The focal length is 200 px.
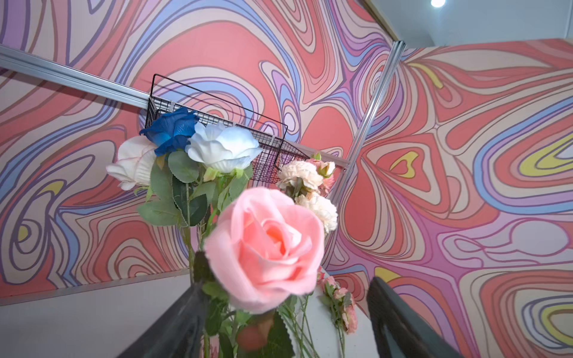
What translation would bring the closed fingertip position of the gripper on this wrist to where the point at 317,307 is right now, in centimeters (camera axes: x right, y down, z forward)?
(10.2, 37.3, 59.5)

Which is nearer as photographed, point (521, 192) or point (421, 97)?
point (521, 192)

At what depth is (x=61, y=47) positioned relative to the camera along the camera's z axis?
362 mm

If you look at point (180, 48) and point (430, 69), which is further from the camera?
point (430, 69)

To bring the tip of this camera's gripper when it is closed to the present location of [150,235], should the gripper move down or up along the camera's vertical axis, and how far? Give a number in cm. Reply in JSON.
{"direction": "down", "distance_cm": 10.6}

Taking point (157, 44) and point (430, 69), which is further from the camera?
point (430, 69)

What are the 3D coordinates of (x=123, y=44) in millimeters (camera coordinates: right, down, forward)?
(-336, -250, 406)

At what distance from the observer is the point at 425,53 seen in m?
0.748

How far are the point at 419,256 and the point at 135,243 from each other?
882mm

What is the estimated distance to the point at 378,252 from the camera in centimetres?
79.3

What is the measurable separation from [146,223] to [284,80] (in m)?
0.562

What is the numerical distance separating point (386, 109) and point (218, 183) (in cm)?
81.5

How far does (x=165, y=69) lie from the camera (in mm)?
459

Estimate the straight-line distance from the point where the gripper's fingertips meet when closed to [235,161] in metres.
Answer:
0.154

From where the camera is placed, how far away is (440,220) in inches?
25.67

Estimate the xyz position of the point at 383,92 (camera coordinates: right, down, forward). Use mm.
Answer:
(403, -332, 850)

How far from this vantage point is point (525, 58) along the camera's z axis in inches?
21.64

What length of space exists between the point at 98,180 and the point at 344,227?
864 mm

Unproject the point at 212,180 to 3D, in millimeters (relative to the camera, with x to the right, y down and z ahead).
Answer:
(-90, 5, 238)

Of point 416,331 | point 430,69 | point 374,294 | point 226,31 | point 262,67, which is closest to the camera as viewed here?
point 416,331

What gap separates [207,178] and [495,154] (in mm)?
770

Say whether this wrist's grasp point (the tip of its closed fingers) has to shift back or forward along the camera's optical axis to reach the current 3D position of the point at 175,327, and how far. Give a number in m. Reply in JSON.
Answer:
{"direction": "back", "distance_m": 0.023}

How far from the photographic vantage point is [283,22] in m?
0.576

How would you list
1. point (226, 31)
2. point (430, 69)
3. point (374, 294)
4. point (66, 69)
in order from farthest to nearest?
point (430, 69)
point (226, 31)
point (66, 69)
point (374, 294)

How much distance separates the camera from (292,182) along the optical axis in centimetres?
32.3

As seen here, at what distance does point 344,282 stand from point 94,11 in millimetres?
1084

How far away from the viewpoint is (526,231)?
0.515m
